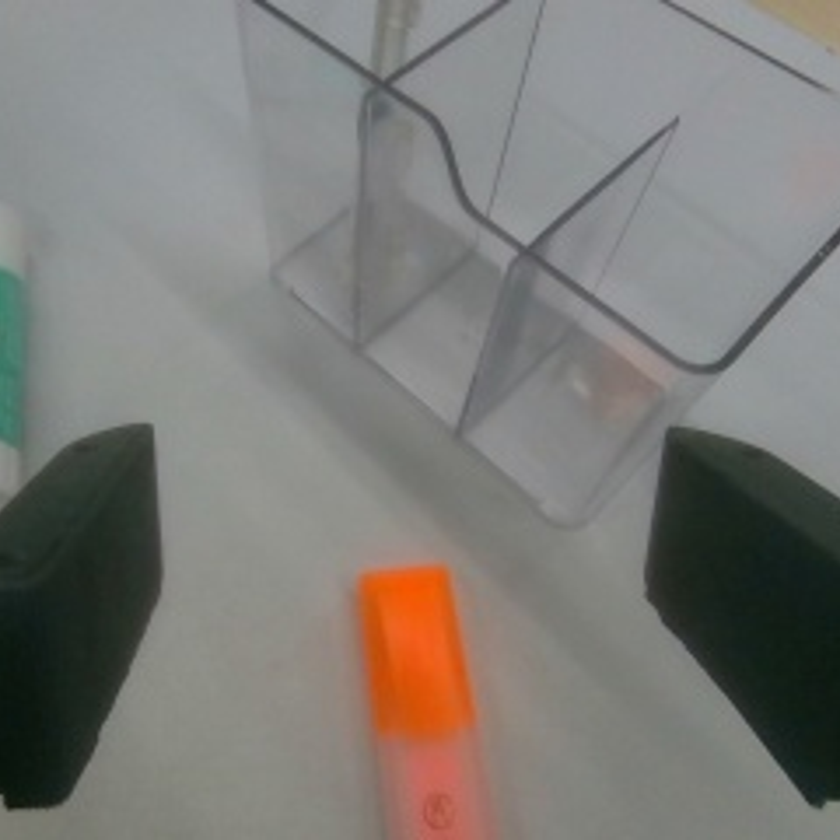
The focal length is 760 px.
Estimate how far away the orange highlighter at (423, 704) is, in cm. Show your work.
Physical span: about 2.4 cm
Endpoints: (373, 712), (473, 698)
Apparent span = sqrt((473 - 373)^2 + (712 - 698)^2) = 101 px
Distance = focal length * physical span / apparent span = 760 * 2.4 / 101 = 18.1 cm
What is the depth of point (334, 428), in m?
0.227
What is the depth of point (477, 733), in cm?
17.8
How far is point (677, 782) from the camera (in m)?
0.183
